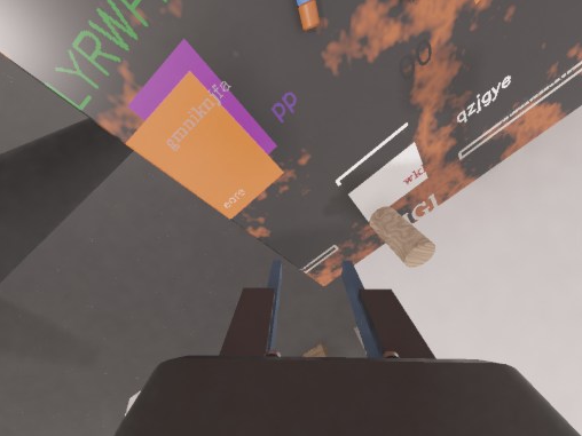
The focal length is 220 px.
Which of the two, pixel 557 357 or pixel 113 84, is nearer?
pixel 113 84

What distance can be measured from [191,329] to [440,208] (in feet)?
5.46

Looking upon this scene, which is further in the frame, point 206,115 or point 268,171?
point 268,171

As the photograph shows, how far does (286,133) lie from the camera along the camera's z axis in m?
0.17

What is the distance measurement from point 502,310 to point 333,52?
0.44 m

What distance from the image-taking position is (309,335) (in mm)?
2019

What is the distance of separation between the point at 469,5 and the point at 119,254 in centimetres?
136.3

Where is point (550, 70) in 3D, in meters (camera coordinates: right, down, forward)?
(0.229, -0.130, 0.194)

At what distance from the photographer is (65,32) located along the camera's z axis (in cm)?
11.3

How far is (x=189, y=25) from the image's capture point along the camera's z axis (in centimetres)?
12.3

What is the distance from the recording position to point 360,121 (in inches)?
7.00

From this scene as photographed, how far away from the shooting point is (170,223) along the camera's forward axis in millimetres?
1043

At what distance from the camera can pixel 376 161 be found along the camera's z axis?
203 millimetres

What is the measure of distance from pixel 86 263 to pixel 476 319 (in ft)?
4.78

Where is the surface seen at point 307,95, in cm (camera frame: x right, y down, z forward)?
(1.2, -8.8, 15.7)

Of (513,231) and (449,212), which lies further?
(449,212)

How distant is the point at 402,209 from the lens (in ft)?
0.81
